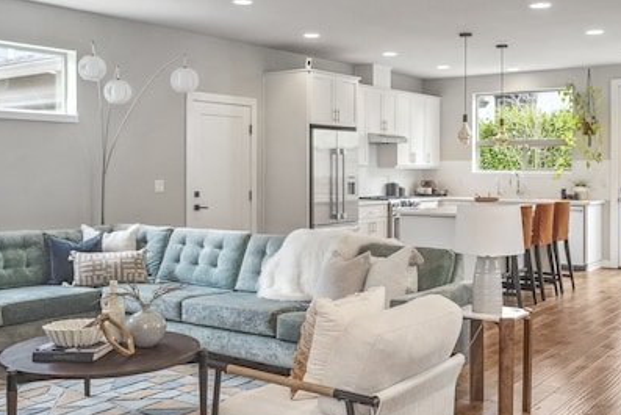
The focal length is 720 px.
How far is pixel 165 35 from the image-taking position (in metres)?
6.87

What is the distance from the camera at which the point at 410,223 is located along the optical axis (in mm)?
7158

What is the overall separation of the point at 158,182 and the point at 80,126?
38.4 inches

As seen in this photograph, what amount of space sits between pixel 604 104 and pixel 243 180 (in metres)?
5.13

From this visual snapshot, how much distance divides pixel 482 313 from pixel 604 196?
6.74 m

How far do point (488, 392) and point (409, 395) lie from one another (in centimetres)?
204

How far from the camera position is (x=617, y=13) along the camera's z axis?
6.41m

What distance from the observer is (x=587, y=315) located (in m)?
6.58

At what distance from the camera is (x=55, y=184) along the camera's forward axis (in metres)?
5.97

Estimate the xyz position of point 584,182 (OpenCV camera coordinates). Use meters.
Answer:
(3.68, -0.33, 9.82)

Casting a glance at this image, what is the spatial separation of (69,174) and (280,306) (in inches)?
102

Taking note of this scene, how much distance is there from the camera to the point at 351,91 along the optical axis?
335 inches

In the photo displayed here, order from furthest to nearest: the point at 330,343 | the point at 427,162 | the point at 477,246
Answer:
the point at 427,162 > the point at 477,246 > the point at 330,343

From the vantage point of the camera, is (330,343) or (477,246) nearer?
(330,343)

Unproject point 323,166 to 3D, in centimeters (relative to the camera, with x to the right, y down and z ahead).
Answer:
(13, -44, 791)

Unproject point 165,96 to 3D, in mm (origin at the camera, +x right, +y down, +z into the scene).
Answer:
(-1388, -1057, 6858)

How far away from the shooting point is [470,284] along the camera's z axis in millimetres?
4362

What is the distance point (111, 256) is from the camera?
17.8 feet

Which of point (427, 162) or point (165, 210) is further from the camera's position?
point (427, 162)

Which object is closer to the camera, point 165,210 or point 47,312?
point 47,312

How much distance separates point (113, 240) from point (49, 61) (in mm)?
1700

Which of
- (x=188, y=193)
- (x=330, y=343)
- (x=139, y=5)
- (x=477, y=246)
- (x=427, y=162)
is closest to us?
(x=330, y=343)

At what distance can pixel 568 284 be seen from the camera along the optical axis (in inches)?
330
